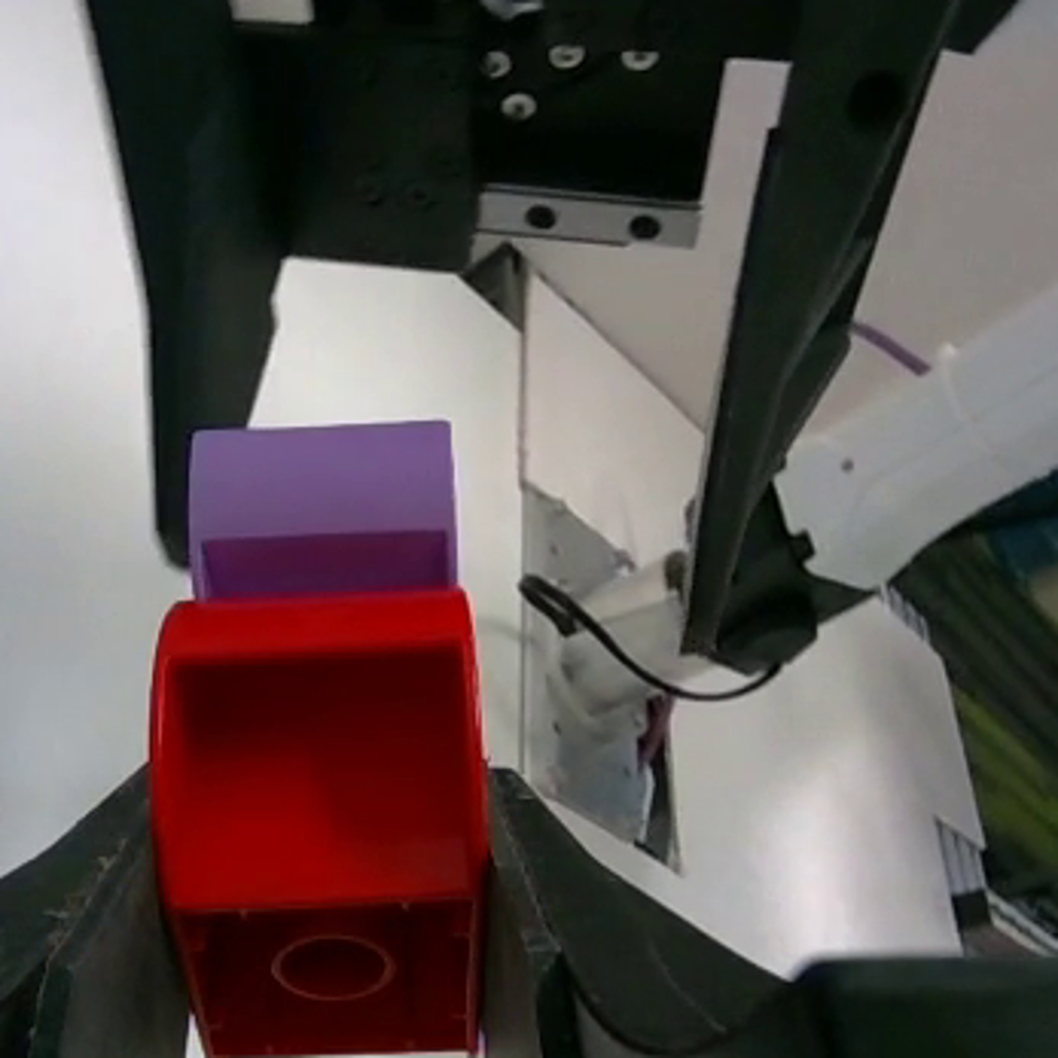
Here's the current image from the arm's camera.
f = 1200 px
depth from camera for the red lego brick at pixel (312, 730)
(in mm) 125
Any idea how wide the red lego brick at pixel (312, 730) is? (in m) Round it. 0.03
